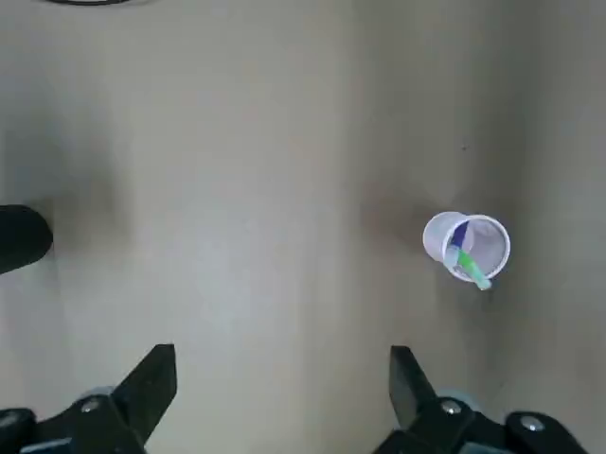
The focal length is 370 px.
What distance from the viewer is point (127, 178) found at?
56.2 centimetres

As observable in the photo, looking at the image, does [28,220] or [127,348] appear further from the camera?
[127,348]

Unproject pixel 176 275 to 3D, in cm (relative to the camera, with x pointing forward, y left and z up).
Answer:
(58.7, 20.5, -7.0)

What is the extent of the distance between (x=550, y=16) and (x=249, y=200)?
51.4 centimetres

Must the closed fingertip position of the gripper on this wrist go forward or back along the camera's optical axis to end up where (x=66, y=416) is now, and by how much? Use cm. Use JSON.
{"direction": "back", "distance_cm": 6.3}

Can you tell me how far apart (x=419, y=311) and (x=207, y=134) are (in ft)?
1.43

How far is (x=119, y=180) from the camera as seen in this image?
56.3 cm

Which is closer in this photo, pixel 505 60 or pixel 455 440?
pixel 455 440

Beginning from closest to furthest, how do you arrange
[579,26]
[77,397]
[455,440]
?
[455,440] < [579,26] < [77,397]

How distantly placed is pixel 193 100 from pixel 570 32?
22.02 inches

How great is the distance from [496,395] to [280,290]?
1.346 feet

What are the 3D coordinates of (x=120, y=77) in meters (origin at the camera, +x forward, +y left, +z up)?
(0.539, 0.272, 0.230)

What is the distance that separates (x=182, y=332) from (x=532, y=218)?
590 mm

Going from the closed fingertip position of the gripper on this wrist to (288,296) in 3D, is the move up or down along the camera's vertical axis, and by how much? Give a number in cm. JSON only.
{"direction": "down", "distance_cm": 5.3}

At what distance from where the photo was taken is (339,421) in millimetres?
627

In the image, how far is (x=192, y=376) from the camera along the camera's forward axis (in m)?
0.61

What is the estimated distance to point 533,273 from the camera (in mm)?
587

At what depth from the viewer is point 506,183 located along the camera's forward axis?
0.56 metres

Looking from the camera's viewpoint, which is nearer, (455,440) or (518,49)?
(455,440)

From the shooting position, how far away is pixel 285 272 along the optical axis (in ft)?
1.92

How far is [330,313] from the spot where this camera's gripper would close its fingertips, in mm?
452

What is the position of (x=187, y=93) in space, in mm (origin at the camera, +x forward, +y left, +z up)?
(543, 173, 207)

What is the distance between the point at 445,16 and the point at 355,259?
38.1cm

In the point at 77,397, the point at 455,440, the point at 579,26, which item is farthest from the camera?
the point at 77,397

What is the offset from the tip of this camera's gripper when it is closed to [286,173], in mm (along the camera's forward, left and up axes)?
(406, 20, 140)

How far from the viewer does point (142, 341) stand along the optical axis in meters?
0.60

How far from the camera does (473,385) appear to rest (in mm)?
617
